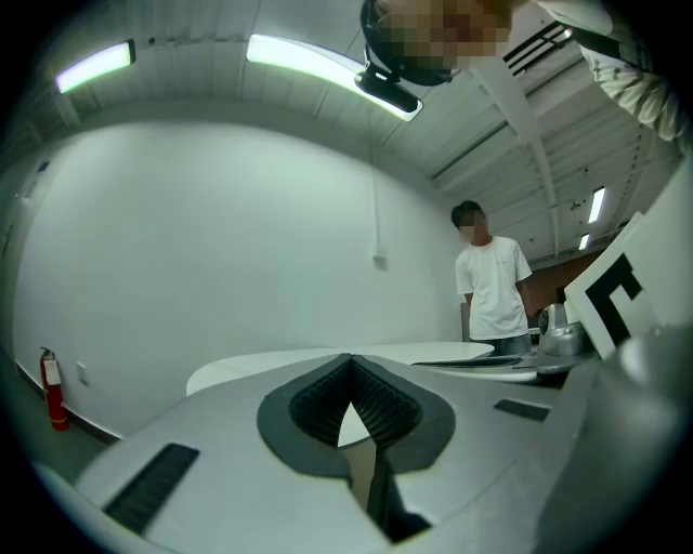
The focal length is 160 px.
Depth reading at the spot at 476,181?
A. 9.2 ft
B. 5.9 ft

B

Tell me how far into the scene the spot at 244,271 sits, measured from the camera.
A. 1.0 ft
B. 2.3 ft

B

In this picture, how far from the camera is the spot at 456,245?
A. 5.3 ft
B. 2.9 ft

A

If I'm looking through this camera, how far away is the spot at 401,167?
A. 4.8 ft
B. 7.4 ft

A

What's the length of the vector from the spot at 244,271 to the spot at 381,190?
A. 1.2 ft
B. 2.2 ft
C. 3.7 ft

C

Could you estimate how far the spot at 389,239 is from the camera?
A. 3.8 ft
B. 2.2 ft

A

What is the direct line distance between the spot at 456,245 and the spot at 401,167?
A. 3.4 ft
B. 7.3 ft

A

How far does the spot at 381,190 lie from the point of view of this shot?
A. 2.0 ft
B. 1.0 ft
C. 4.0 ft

C

